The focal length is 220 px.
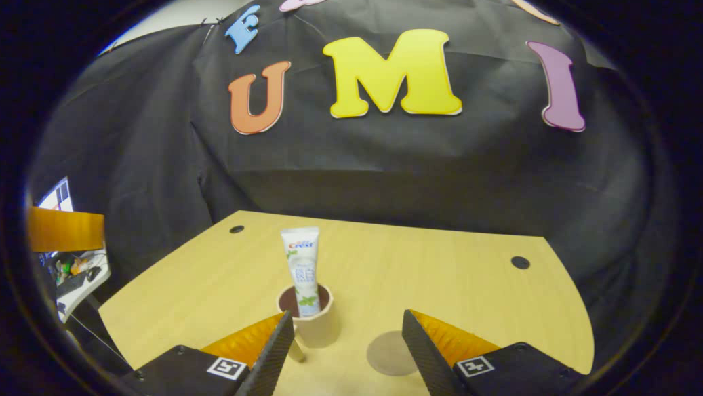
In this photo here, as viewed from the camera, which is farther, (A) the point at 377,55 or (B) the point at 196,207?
(B) the point at 196,207

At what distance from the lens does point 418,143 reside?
1.816 ft

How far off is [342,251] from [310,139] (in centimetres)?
40.3

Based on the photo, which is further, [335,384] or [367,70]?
[367,70]

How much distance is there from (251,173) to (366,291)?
0.620 metres

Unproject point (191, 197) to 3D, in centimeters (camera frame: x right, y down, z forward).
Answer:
(-72.6, -2.4, 79.8)

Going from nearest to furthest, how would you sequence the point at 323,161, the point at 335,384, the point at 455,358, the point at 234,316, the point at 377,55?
the point at 455,358 → the point at 335,384 → the point at 234,316 → the point at 377,55 → the point at 323,161

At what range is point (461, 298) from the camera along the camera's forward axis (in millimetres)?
341

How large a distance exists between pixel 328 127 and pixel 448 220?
480 millimetres

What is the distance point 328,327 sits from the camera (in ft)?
0.840

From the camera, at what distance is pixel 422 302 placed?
1.154 ft

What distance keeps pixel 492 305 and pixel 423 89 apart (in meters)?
0.592

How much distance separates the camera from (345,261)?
19.88 inches

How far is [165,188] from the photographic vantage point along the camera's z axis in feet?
2.505

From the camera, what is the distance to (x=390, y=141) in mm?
581

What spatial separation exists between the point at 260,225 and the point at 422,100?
696 mm

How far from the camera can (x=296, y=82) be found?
0.607 m

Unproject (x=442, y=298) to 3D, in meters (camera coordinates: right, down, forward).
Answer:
(0.178, 0.215, 0.351)

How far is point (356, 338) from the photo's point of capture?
28.3 centimetres

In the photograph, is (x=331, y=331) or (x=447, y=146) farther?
(x=447, y=146)

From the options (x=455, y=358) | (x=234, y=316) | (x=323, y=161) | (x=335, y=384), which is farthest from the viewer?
(x=323, y=161)

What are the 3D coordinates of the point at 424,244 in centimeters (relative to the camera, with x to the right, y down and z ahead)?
(19.7, 13.8, 54.7)

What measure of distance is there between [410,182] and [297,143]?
381mm
